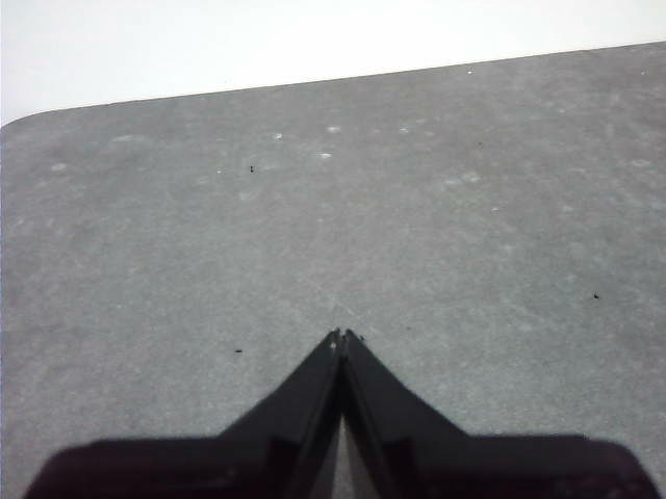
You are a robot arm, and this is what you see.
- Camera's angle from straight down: 54 deg
